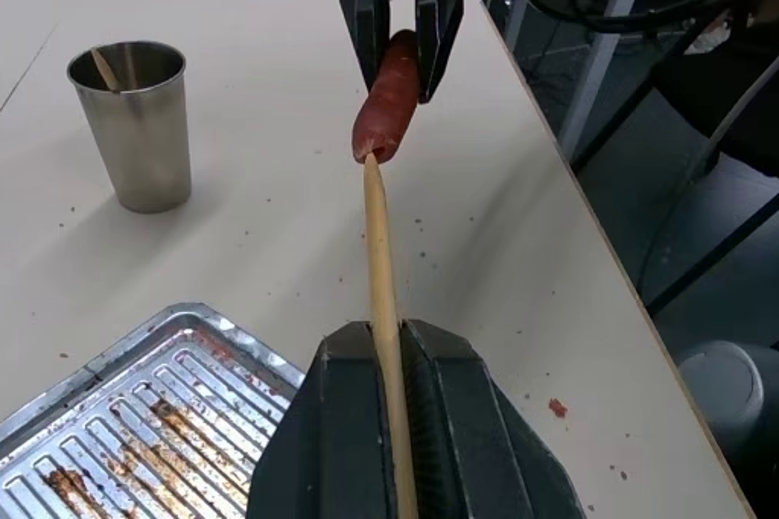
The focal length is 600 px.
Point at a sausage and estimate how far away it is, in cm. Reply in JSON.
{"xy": [376, 131], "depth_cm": 16.1}
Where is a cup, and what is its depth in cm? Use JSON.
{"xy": [139, 125], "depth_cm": 33.1}
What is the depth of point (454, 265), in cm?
34.4
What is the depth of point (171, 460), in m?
0.25
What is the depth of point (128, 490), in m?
0.23
